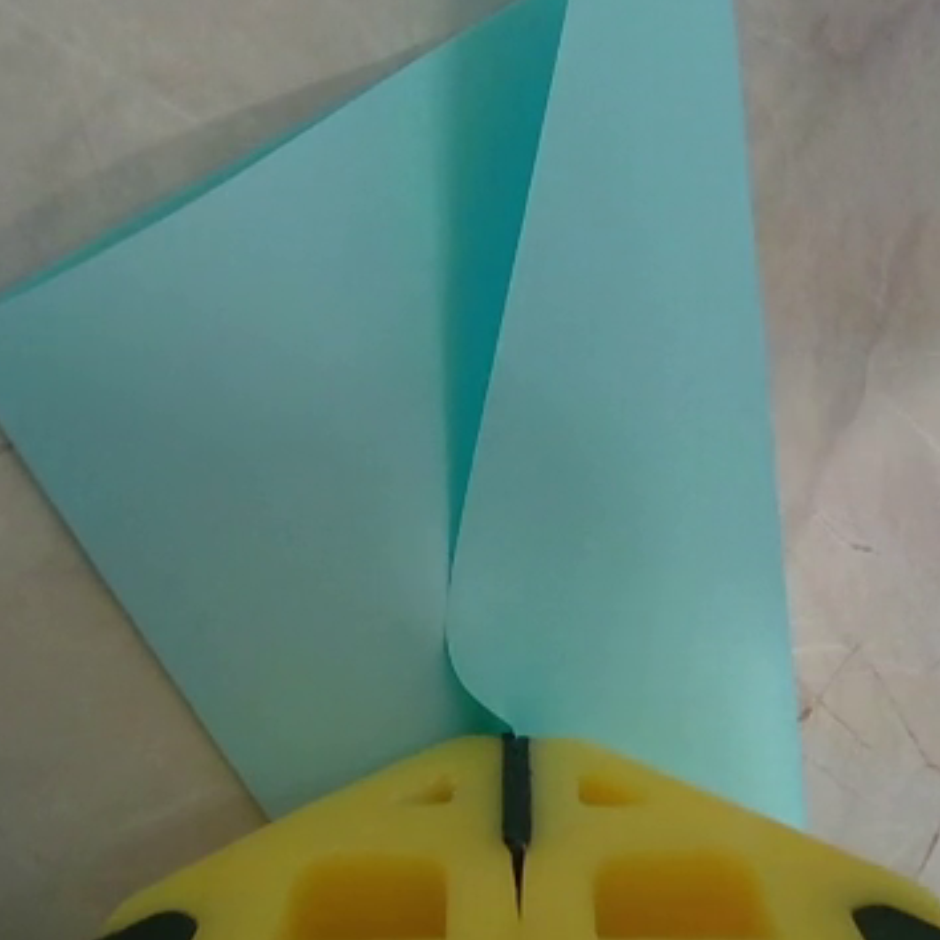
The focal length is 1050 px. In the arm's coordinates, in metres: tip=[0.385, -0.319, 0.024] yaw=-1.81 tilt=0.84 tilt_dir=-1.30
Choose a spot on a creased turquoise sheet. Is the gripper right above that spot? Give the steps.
Creased turquoise sheet: at (240, 391)
Going straight down, the gripper lands at: (486, 781)
Error right in the image ~ -0.025 m
Error up in the image ~ 0.037 m
Image right, in the arm's axes = (cos(yaw), sin(yaw)) = (cos(-1.81), sin(-1.81)) = (-0.237, -0.972)
Image up, in the arm's axes = (-sin(yaw), cos(yaw)) = (0.972, -0.237)
Move = error right * image right + error up * image up = -0.025 * (-0.237, -0.972) + 0.037 * (0.972, -0.237) = (0.042, 0.016) m
Target = tip + move = (0.385, -0.319) + (0.042, 0.016) = (0.427, -0.303) m
Distance to move = sqrt(0.042**2 + 0.016**2) = 0.045 m
Lined up (within 0.02 m)? 0.045 >= 0.02, so no
